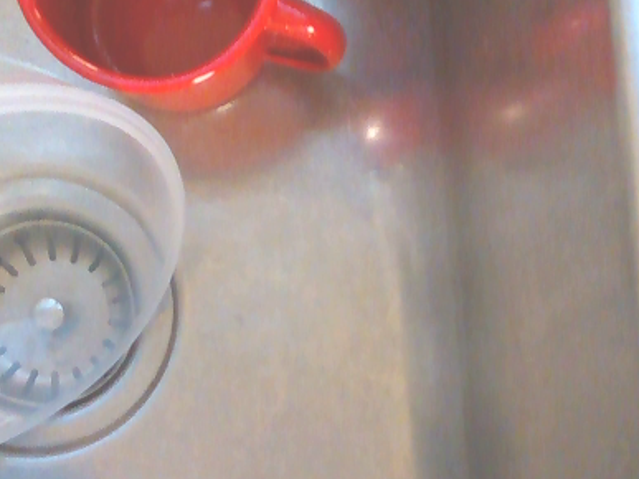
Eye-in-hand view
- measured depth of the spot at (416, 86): 421 millimeters
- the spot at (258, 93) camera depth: 426 millimeters
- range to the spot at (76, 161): 418 millimeters
